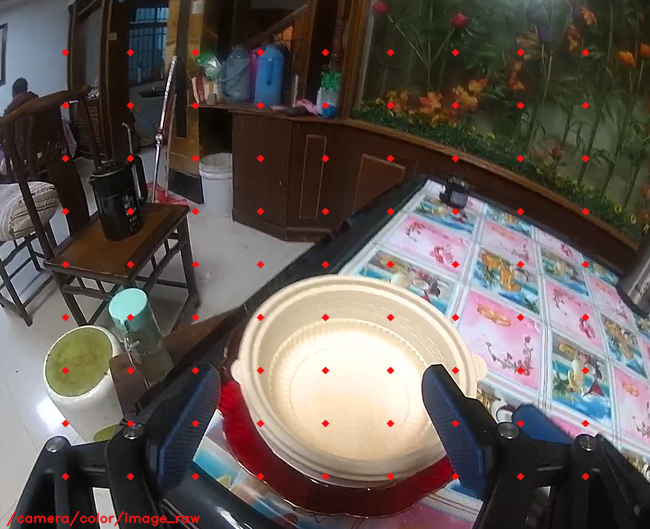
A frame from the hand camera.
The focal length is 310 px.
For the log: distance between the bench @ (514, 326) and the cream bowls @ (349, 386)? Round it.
about 27 cm
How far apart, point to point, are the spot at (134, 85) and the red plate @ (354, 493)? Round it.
about 469 cm
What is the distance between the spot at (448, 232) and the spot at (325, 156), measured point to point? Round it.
about 110 cm
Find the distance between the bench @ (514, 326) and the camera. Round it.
about 33 cm
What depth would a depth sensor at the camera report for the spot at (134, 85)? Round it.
about 306 cm
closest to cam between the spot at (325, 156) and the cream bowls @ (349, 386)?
the cream bowls @ (349, 386)
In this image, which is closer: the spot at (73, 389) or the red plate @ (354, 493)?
the red plate @ (354, 493)
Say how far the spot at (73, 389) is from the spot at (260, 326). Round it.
about 67 cm
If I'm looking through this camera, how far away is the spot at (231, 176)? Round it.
about 171 cm
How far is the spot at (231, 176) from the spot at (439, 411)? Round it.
about 182 cm
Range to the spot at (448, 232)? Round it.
about 51 cm
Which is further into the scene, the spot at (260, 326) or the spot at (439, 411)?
the spot at (260, 326)
